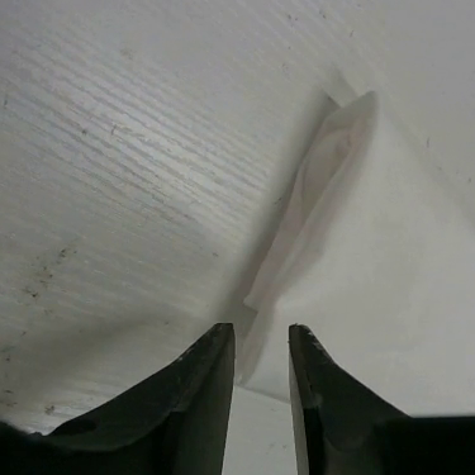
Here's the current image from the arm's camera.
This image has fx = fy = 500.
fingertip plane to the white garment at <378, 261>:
5 cm
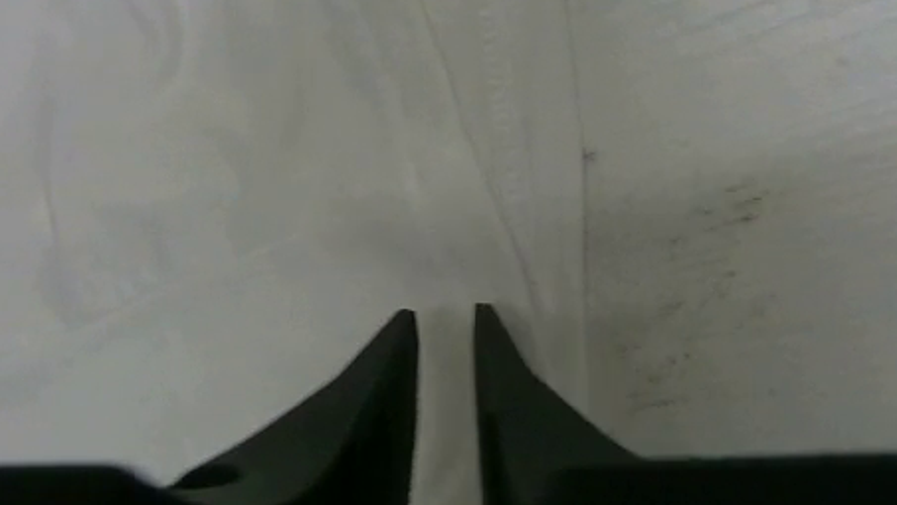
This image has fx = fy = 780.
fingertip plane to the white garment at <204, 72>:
6 cm
